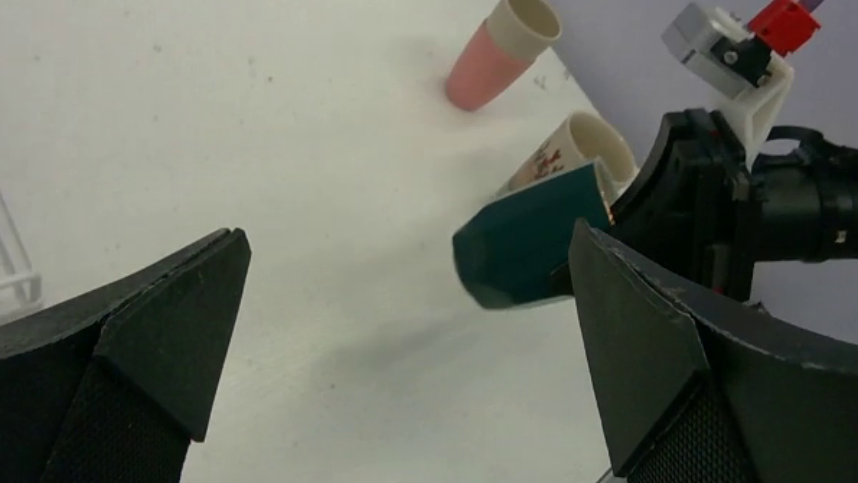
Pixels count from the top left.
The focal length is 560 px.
the dish rack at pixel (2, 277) offset left or right of the jaws: 0.273 metres to the left
the dish rack forward separation from the jaw tips along the gripper's pointing direction: 0.113 metres
